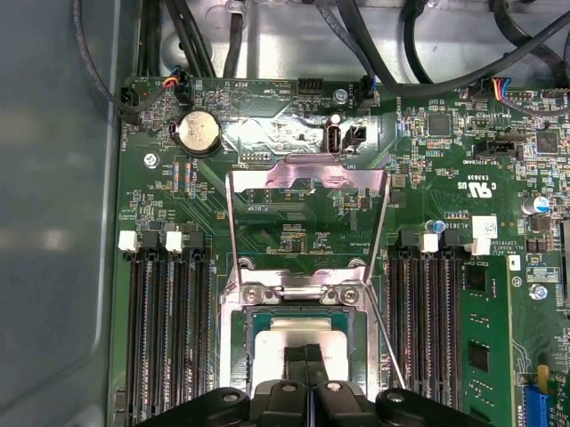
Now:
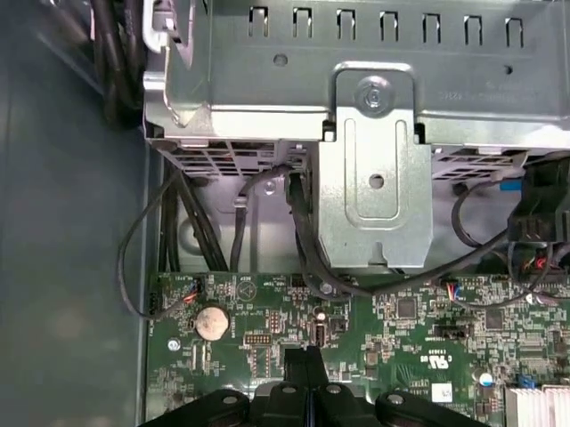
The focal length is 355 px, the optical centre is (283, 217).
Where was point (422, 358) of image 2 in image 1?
[460, 185]
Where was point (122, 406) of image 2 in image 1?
[79, 203]
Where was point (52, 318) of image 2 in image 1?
out of view
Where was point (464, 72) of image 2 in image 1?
out of view
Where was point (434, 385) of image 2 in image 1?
[475, 218]
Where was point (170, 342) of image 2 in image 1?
[147, 157]
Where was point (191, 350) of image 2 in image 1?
[173, 169]
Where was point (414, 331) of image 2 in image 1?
[449, 152]
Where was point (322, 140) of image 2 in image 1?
out of view
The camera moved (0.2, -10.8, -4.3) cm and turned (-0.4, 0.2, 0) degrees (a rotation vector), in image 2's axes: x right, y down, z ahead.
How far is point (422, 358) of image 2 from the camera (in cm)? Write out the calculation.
Match in image 1: (460, 185)
Lens distortion: small
With the camera's turn undone = (460, 185) rotated by (0.4, -0.2, 0) degrees = (459, 183)
Parallax in y = 183 - 358 = -175 px
Pixels from centre = 183 - 217 = -34 px
Depth = (focal length * move down - pixels from centre * move ahead) / parallax = (355 * (-10.8) - (-34) * (-4.3)) / (-175) = (-3834 - 146.2) / (-175) = -3980.2 / (-175) = 22.7 cm
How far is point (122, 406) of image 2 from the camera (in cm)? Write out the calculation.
Match in image 1: (79, 203)
Lens distortion: small
With the camera's turn undone = (79, 203) rotated by (0.4, -0.2, 0) degrees = (77, 200)
Parallax in y = 200 - 406 = -206 px
Pixels from centre = 200 - 217 = -17 px
Depth = (focal length * move down - pixels from centre * move ahead) / parallax = (355 * (-10.8) - (-17) * (-4.3)) / (-206) = (-3834 - 73.1) / (-206) = -3907.1 / (-206) = 19.0 cm
